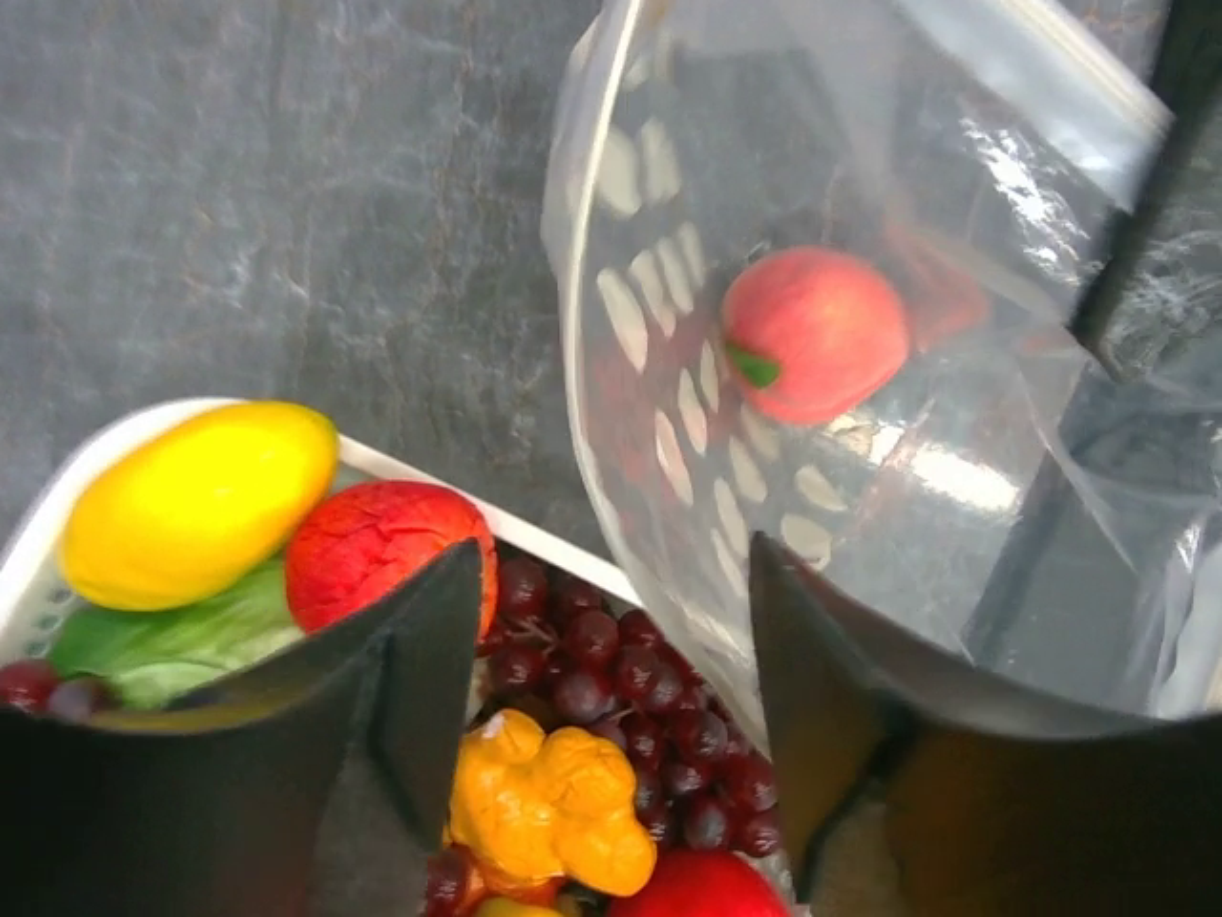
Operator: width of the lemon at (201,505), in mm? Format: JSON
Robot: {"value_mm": 51}
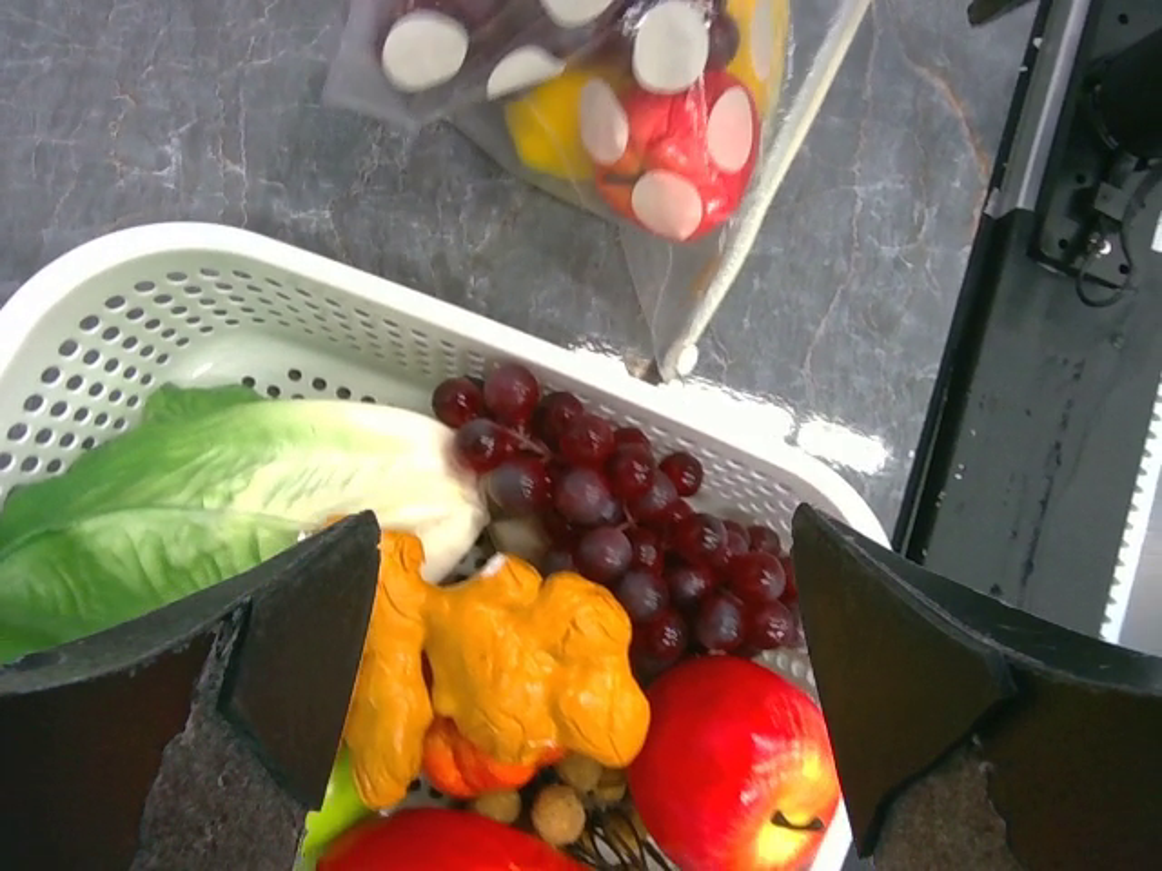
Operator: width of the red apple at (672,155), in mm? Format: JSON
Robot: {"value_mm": 65}
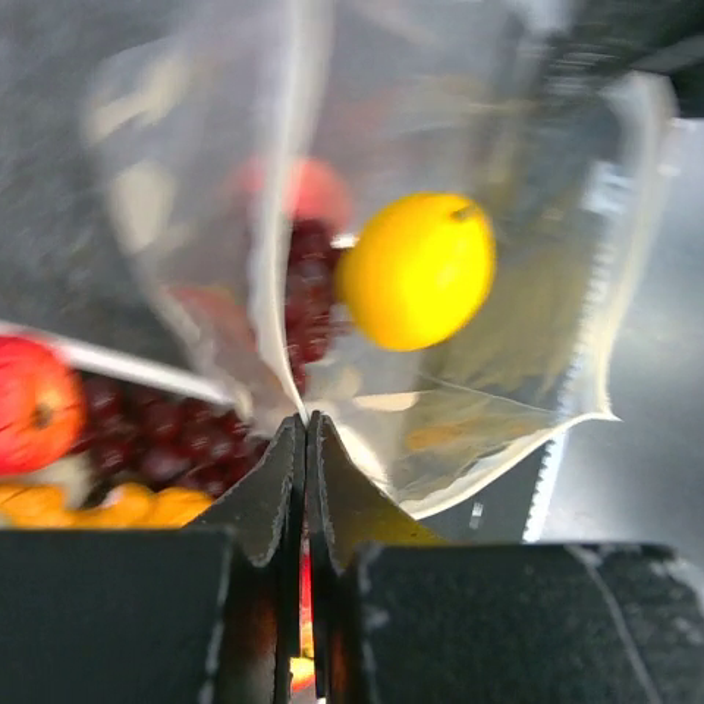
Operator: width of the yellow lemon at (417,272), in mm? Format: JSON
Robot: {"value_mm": 75}
